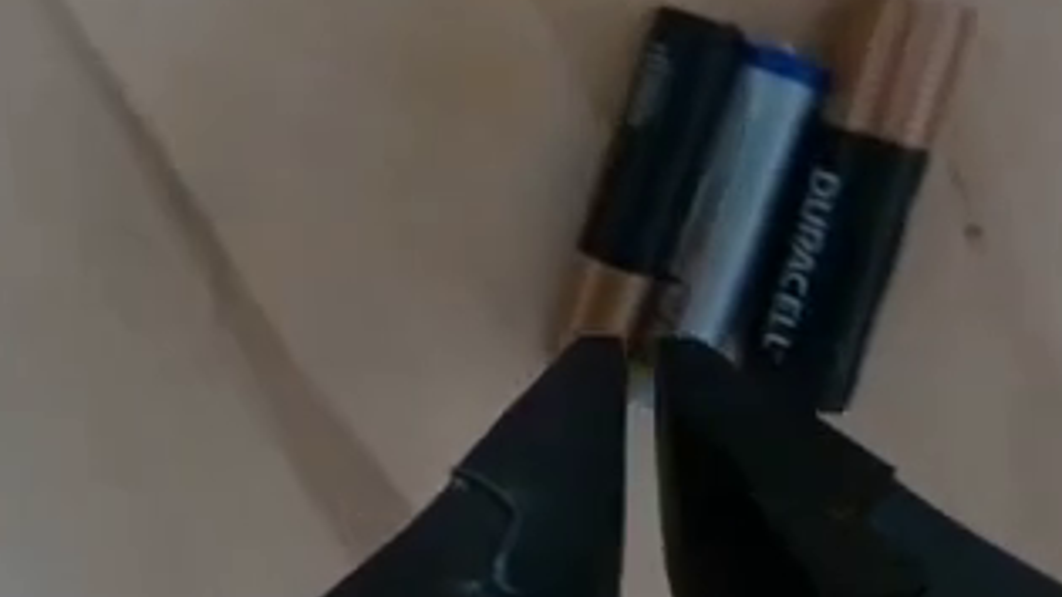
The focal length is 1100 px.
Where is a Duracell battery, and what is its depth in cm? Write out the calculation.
Location: (689, 65)
Edges: (602, 174), (689, 203)
Size in the image = sqrt((689 - 602)**2 + (203 - 174)**2) = 92 px
Actual size ~ 1.0 cm
Distance = focal length * actual size / size in the image = 1100 * 1.0 / 92 = 12.0 cm
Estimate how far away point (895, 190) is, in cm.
12.4
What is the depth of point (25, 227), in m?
0.13
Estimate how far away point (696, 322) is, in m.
0.13
